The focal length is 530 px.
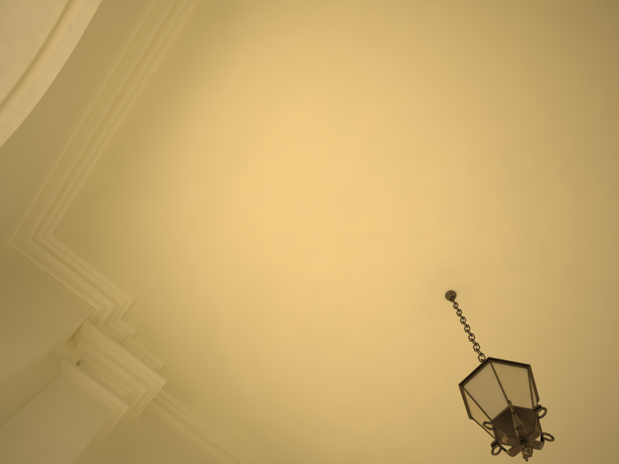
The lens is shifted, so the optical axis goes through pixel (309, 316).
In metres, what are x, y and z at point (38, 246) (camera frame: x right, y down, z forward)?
(-2.60, -0.67, 5.07)

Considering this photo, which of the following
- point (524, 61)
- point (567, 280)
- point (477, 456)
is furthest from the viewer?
point (477, 456)

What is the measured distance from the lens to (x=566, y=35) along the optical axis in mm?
4219

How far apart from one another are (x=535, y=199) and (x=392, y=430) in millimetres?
2694

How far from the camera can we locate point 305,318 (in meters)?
5.28

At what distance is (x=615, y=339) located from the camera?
5.07 metres

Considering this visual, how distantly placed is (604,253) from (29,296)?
5.14 m

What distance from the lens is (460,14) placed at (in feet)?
13.9

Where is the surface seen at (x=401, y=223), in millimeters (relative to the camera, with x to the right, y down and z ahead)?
(847, -851, 4866)

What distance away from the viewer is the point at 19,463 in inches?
146

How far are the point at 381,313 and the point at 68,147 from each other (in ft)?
10.6

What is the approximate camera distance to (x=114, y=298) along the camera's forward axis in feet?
17.3

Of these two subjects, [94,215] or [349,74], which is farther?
[94,215]

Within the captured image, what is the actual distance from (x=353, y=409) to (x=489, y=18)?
3.77 m

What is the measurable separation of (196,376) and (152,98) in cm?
274

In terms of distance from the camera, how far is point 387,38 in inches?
171

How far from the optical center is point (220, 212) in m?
4.98

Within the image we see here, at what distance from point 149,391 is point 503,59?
14.1 feet

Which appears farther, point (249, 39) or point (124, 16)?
point (249, 39)

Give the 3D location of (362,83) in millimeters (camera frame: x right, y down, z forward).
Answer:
(453, -1970, 4479)

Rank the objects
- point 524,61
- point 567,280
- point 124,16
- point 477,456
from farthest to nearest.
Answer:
point 477,456 → point 567,280 → point 524,61 → point 124,16

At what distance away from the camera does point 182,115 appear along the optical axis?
4.70 meters
